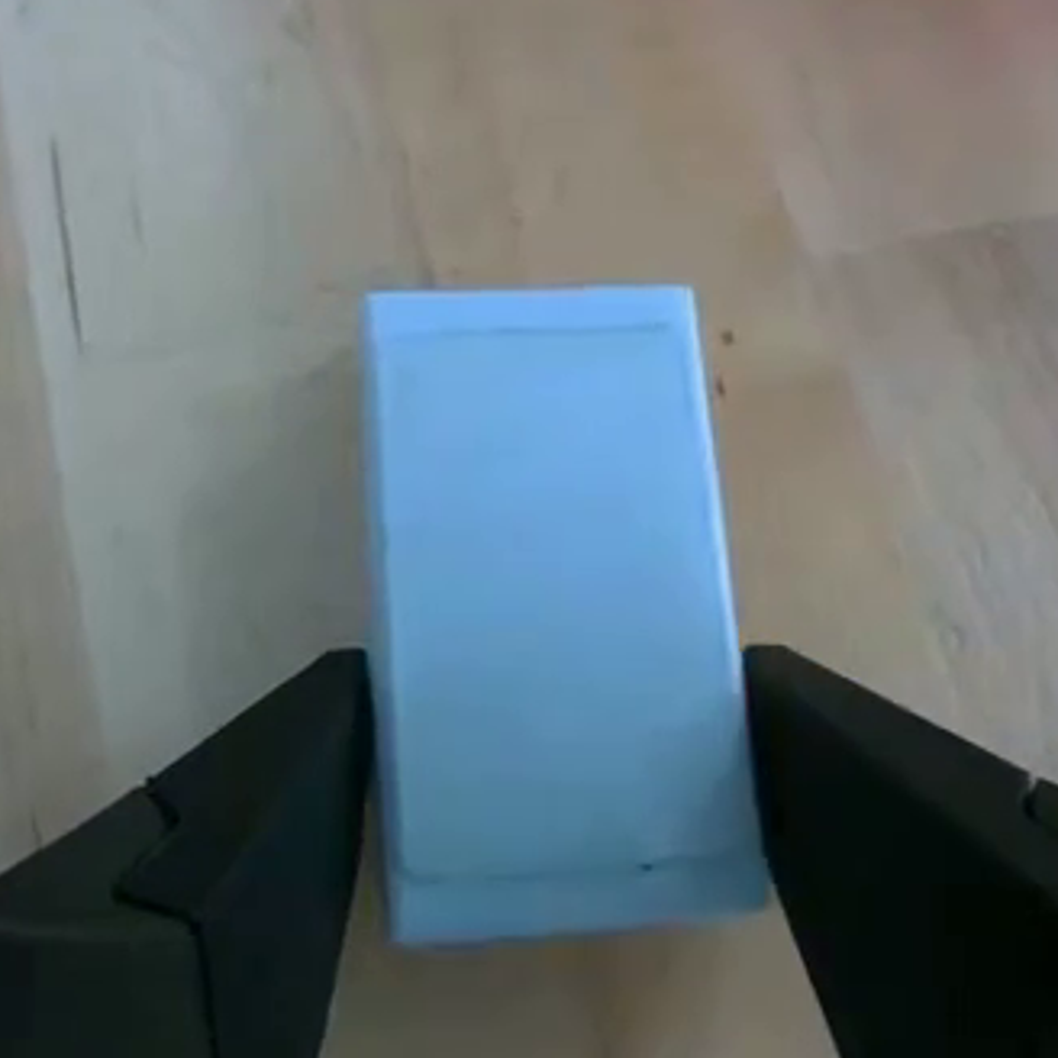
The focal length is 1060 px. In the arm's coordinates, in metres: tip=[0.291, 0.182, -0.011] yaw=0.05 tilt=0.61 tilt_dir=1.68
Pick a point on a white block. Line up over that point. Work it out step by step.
White block: at (543, 585)
Going straight down, the gripper lands at: (578, 714)
Error right in the image ≈ -0.004 m
Error up in the image ≈ 0.010 m
Image right, in the arm's axes = (cos(yaw), sin(yaw)) = (cos(0.05), sin(0.05)) = (0.999, 0.050)
Image up, in the arm's axes = (-sin(yaw), cos(yaw)) = (-0.050, 0.999)
Move = error right * image right + error up * image up = -0.004 * (0.999, 0.050) + 0.010 * (-0.050, 0.999) = (-0.004, 0.010) m
Goal = tip + move = (0.291, 0.182) + (-0.004, 0.010) = (0.287, 0.192) m
Distance to move = sqrt((-0.004)^2 + 0.010^2) = 0.011 m
Lined up before moving (within 0.02 m)? 0.011 < 0.02, so yes
